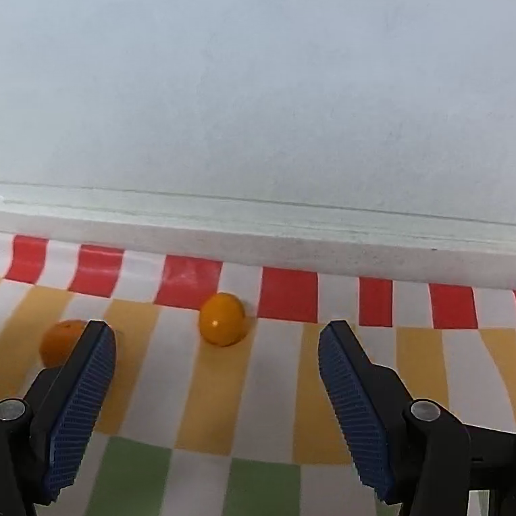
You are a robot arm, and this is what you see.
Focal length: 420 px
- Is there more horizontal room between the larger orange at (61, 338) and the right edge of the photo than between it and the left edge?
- yes
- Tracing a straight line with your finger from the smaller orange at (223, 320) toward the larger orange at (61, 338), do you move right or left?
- left
